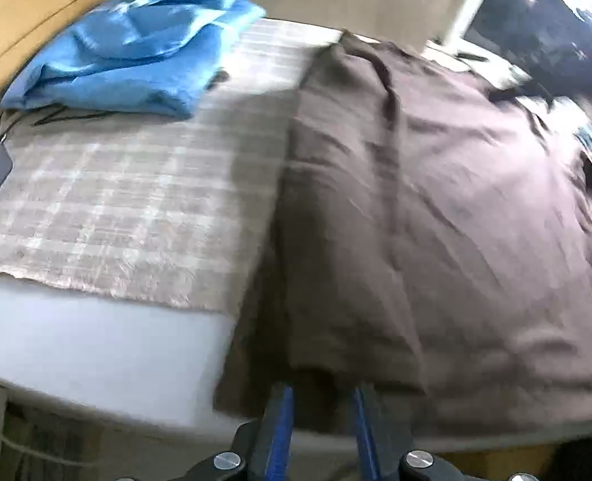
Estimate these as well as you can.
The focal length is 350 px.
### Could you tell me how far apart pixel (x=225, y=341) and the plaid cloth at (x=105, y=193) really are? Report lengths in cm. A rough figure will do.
Somewhere around 17 centimeters.

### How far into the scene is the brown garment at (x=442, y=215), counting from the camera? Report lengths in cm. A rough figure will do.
Depth: 28 centimeters.

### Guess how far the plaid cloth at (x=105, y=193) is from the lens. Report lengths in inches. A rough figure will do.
Estimated at 10 inches.

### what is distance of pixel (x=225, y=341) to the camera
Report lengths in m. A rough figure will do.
That's 0.20 meters.

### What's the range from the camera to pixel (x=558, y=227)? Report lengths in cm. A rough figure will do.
The camera is 29 centimeters from pixel (x=558, y=227).

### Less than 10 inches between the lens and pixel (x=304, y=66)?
No.

